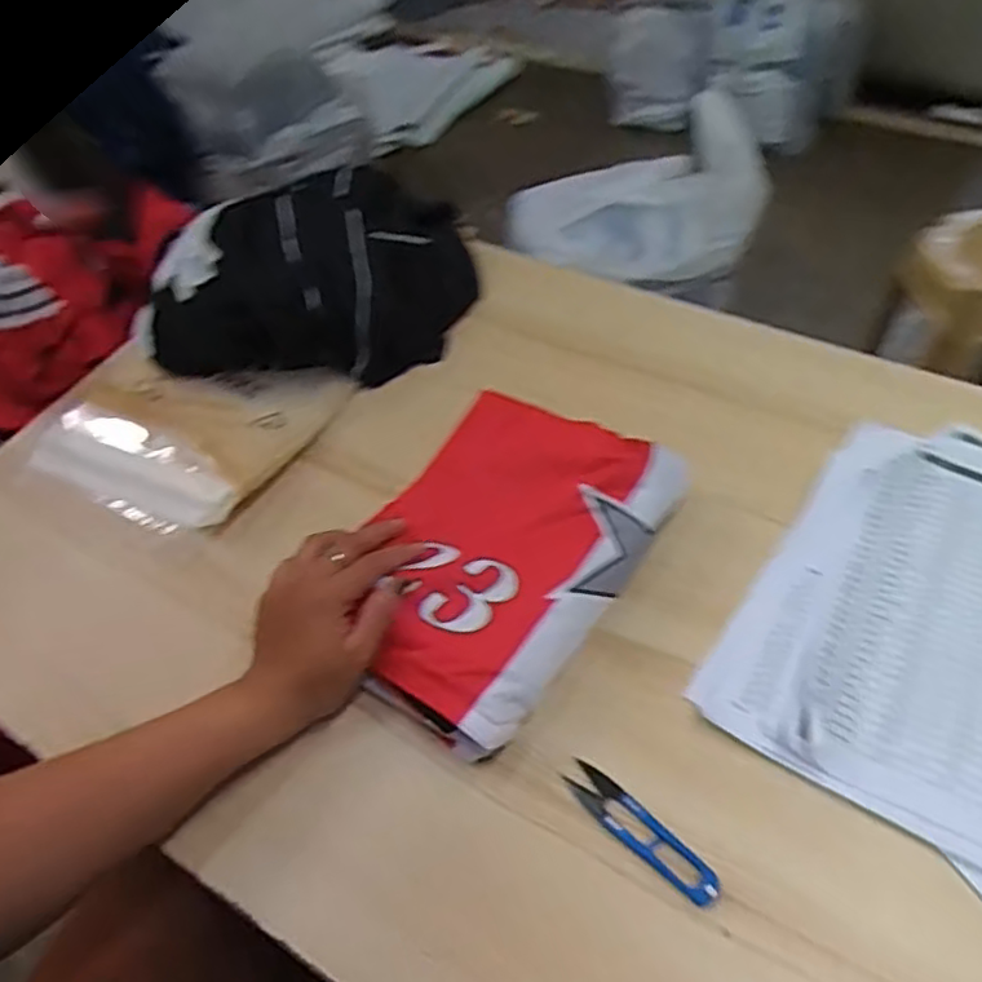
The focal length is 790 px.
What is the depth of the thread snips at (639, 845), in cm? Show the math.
Edge pixels: (565, 775), (712, 904)
Actual size ≈ 11.2 cm
Size in pixels = √((712 − 565)² + (904 − 775)²) = 196 px
Distance = focal length × actual size / size in pixels = 790 × 11.2 / 196 = 45.1 cm
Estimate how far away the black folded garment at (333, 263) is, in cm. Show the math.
Edge pixels: (151, 278), (480, 278)
Actual size ≈ 29.8 cm
Size in pixels = 480 − 151 = 329 px
Distance = focal length × actual size / size in pixels = 790 × 29.8 / 329 = 71.6 cm
